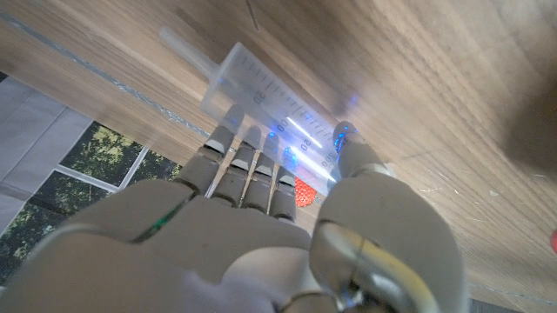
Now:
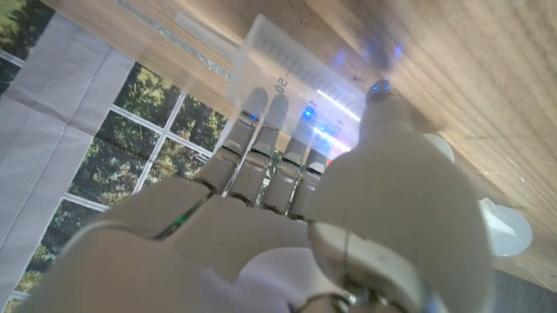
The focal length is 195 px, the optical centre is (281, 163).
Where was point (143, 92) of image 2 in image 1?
[98, 150]
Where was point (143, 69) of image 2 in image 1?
[101, 127]
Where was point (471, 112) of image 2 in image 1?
[397, 133]
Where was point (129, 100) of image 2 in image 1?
[80, 159]
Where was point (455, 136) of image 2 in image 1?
[394, 158]
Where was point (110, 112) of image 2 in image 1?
[54, 173]
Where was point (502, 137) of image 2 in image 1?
[427, 153]
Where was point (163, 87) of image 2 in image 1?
[122, 144]
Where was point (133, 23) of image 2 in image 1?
[92, 82]
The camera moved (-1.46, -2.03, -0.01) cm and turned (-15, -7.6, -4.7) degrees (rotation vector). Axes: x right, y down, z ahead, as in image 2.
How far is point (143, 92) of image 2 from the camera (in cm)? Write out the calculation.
In image 1: (98, 150)
Lens distortion: small
With the camera's turn undone = (98, 150) rotated by (15, 7.6, 4.7) degrees = (136, 87)
Disparity in x = 136 - 143 = -7 px, too small to triangulate
Depth by eye ~ 45.4 cm
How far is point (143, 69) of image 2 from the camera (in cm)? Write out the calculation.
In image 1: (101, 127)
Lens distortion: small, but non-square pixels can throw off triangulation
Depth by eye ~ 45.2 cm
